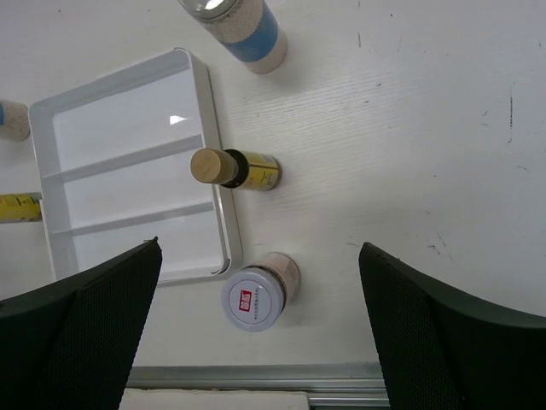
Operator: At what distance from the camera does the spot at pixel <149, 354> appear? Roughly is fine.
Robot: 48 centimeters
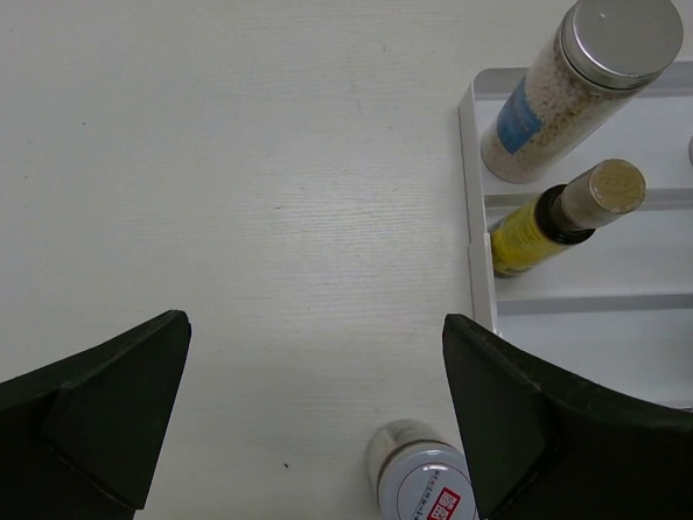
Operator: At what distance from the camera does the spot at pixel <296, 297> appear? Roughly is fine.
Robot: 36 centimeters
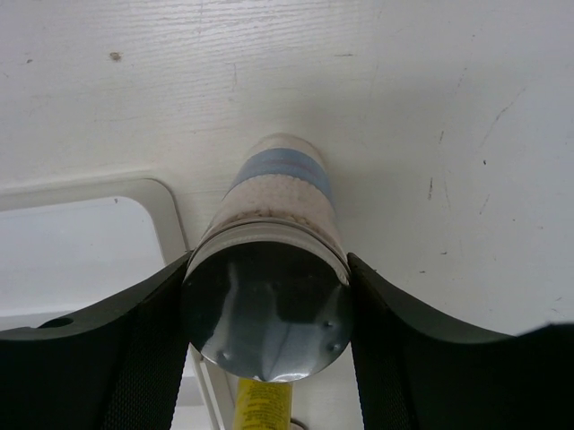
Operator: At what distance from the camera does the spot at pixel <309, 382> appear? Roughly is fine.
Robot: 33 centimeters
